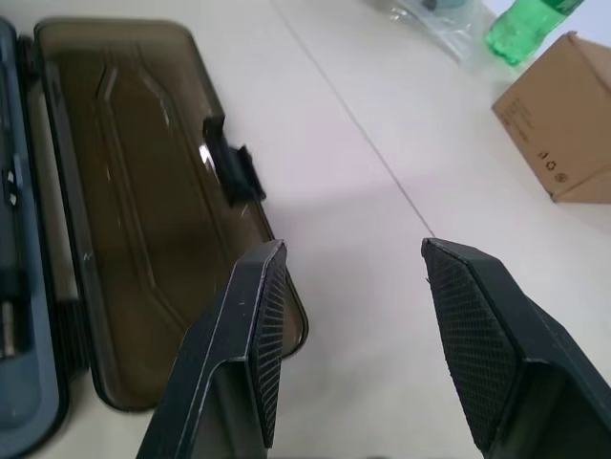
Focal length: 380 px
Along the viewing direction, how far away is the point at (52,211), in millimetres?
154

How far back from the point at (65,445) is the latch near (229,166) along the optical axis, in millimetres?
64

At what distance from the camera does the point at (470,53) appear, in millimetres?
421

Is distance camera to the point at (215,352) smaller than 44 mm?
no

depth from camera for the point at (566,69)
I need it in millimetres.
303

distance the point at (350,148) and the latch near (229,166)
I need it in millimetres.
100

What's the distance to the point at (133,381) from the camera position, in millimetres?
131

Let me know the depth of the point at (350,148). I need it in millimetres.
251

